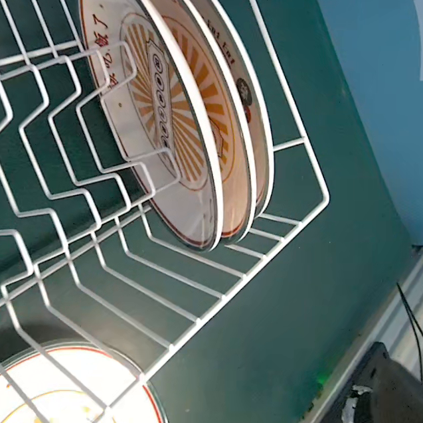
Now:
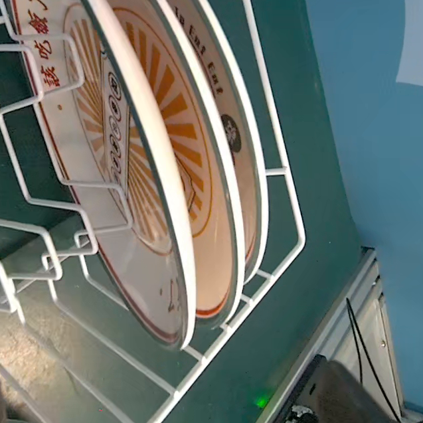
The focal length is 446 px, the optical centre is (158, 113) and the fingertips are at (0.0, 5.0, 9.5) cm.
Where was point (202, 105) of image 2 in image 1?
[221, 72]
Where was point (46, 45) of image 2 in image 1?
[107, 56]
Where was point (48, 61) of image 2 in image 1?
[109, 69]
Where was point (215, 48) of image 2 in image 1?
[226, 33]
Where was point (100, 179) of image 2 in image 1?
[153, 149]
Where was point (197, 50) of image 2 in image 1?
[214, 34]
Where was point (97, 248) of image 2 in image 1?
[157, 203]
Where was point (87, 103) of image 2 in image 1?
[139, 91]
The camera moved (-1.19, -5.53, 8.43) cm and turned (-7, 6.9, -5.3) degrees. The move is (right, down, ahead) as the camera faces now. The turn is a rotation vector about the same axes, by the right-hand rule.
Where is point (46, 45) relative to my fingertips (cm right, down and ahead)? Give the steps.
In image 1: (107, 56)
Lens distortion: small
Corrected for the turn = (107, 56) rotated by (7, -6.9, 5.3) degrees = (58, -10)
Parallax in y = -10 − 45 = -55 px
Pixels from centre = -10 − 113 = -123 px
Depth = (focal length × move down − pixels from centre × move ahead) ÷ parallax = (446 × (-5.53) − (-123) × 8.43) ÷ (-55) = (-2466.38 − (-1036.89)) ÷ (-55) = -1429.49 ÷ (-55) = 26.0 cm
Right of the camera ≈ -6.6 cm
Down from the camera ≈ -3.7 cm
From the fingertips = (right, down, depth) − fingertips = (-6.6, -3.7, 26.0) − (0.0, 5.0, 9.5) = (-6.6, -8.7, 16.5) cm
Between the fingers? no
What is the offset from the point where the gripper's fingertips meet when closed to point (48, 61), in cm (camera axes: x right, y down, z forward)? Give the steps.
In image 1: (109, 69)
Lens distortion: small
Corrected for the turn = (109, 69) rotated by (7, -6.9, 5.3) degrees = (59, 4)
Parallax in y = 4 − 61 = -57 px
Pixels from centre = 4 − 113 = -109 px
Depth = (focal length × move down − pixels from centre × move ahead) ÷ parallax = (446 × (-5.53) − (-109) × 8.43) ÷ (-57) = (-2466.38 − (-918.87)) ÷ (-57) = -1547.51 ÷ (-57) = 27.1 cm
Right of the camera ≈ -6.7 cm
Down from the camera ≈ -3.0 cm
From the fingertips = (right, down, depth) − fingertips = (-6.7, -3.0, 27.1) − (0.0, 5.0, 9.5) = (-6.7, -8.0, 17.6) cm
Between the fingers? no
